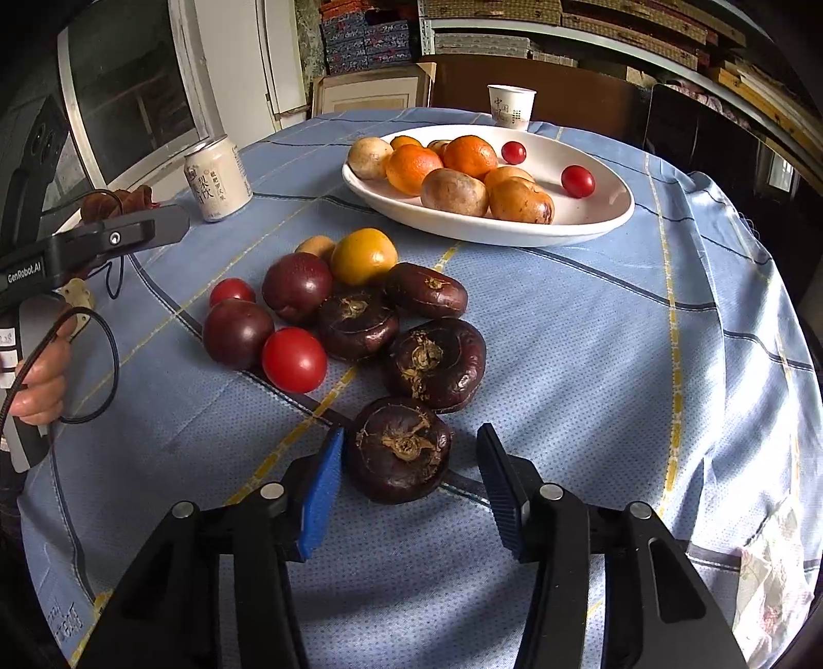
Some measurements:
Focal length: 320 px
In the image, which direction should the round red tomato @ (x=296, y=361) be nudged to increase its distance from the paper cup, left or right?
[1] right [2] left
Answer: 2
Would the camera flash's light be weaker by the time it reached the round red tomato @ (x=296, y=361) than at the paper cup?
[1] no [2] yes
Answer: 1
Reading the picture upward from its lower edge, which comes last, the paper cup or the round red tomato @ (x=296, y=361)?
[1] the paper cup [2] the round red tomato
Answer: 1
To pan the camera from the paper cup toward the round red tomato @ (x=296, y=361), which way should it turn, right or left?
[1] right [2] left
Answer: 2
